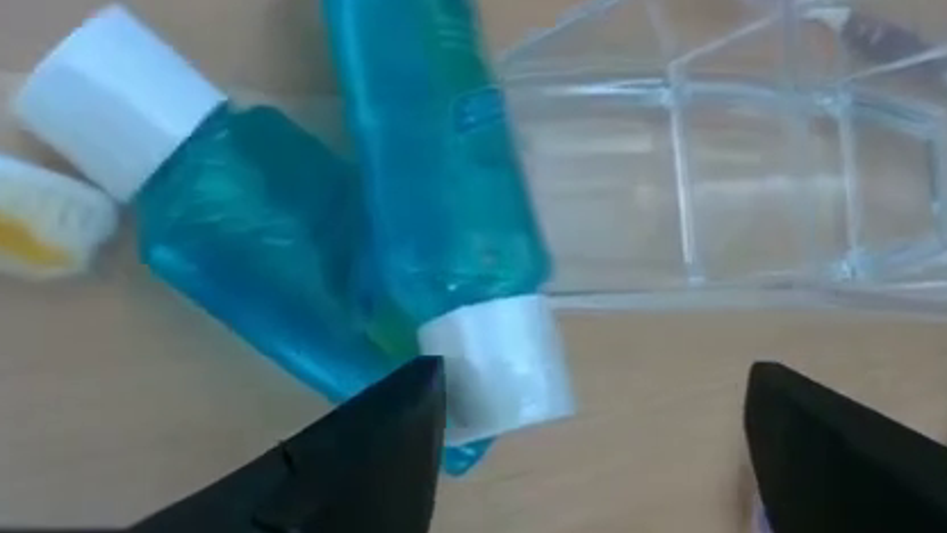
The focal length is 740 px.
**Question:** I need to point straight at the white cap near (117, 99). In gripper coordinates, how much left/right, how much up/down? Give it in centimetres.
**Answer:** left: 7.0 cm, up: 4.1 cm

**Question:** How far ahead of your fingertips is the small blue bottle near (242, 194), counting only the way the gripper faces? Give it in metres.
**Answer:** 0.014 m

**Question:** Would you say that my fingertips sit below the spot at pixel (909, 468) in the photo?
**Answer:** no

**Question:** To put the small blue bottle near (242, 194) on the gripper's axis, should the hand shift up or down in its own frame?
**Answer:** up

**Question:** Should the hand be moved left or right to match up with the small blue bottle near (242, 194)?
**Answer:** left

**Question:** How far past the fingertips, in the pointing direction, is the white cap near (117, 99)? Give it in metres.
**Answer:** 0.013 m

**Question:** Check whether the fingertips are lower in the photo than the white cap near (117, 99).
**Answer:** yes

